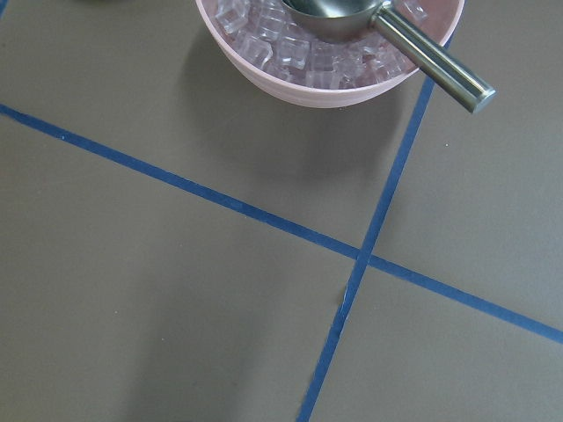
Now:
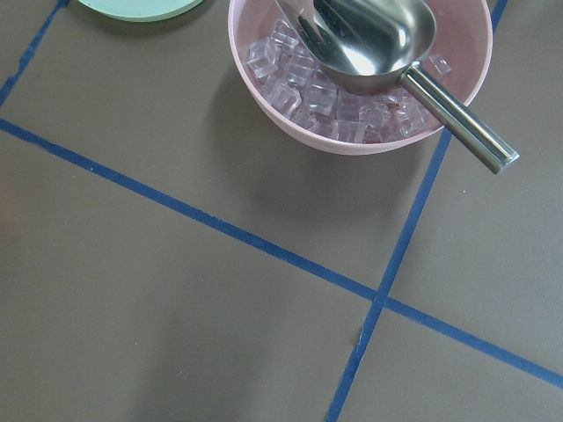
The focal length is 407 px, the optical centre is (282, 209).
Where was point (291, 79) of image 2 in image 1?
[263, 34]
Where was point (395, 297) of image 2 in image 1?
[379, 255]
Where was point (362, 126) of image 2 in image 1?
[337, 77]
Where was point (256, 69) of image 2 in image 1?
[226, 25]
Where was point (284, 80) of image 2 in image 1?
[255, 34]
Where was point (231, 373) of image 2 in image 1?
[215, 337]
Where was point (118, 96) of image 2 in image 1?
[87, 62]
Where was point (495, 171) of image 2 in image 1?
[471, 110]
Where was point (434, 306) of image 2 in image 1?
[419, 262]
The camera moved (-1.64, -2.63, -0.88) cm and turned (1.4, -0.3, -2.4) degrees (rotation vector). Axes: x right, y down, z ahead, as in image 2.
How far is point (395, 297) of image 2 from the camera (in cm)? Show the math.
In image 1: (379, 255)
Lens distortion: small
With the camera's turn undone = (379, 255) rotated by (-1.4, 0.3, 2.4) degrees = (379, 269)
Shift in y = 269 - 297 = -28 px
Pixels from centre = 269 - 209 = 60 px
Depth = (focal length * move down - pixels from centre * move ahead) / shift = (407 * (-2.63) - 60 * (-0.88)) / (-28) = (-1070.41 - (-52.8)) / (-28) = -1017.61 / (-28) = 36.3 cm
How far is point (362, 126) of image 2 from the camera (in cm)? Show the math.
In image 1: (337, 77)
Lens distortion: small
With the camera's turn undone = (337, 77) rotated by (-1.4, 0.3, 2.4) degrees = (344, 90)
Shift in y = 90 - 126 = -36 px
Pixels from centre = 90 - 209 = -119 px
Depth = (focal length * move down - pixels from centre * move ahead) / shift = (407 * (-2.63) - (-119) * (-0.88)) / (-36) = (-1070.41 - 104.72) / (-36) = -1175.13 / (-36) = 32.6 cm
